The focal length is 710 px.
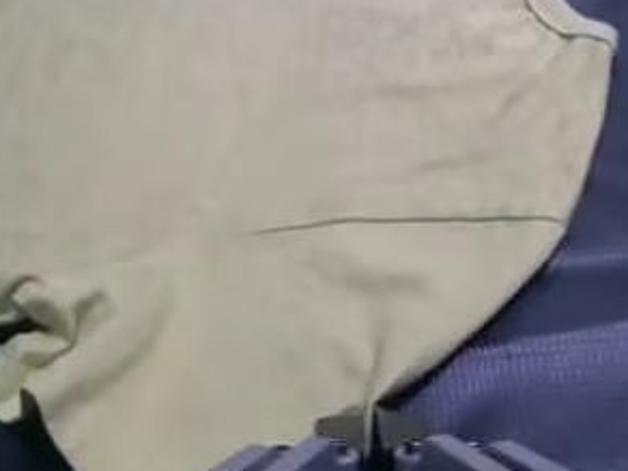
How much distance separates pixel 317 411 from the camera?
24.1cm

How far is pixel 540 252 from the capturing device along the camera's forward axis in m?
0.265

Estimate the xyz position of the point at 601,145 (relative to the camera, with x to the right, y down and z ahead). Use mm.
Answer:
(124, -39, 303)

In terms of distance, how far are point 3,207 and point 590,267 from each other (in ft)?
0.870

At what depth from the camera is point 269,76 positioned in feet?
1.243

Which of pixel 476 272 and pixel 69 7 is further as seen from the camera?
pixel 69 7

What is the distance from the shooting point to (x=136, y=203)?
0.327 meters

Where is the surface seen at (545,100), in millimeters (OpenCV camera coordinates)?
(108, -63, 329)

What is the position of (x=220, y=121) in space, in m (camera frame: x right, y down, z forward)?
(-0.047, -0.057, 0.359)

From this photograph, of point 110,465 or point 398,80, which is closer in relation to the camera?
point 110,465

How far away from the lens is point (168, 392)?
25.4cm

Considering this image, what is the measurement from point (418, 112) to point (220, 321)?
0.141 m

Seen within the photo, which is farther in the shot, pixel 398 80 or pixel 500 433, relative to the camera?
pixel 398 80

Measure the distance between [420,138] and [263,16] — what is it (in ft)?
0.492

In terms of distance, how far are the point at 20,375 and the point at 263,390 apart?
9.5 cm

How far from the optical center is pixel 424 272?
0.880 feet

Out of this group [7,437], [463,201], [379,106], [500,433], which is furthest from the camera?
[379,106]

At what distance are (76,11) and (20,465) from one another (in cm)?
31.4

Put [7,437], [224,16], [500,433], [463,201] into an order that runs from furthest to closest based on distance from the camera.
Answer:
1. [224,16]
2. [463,201]
3. [7,437]
4. [500,433]

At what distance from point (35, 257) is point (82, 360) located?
75 mm

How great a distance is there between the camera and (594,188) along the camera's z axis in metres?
0.287

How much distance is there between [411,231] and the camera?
285 millimetres

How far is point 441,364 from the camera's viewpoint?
0.800 ft
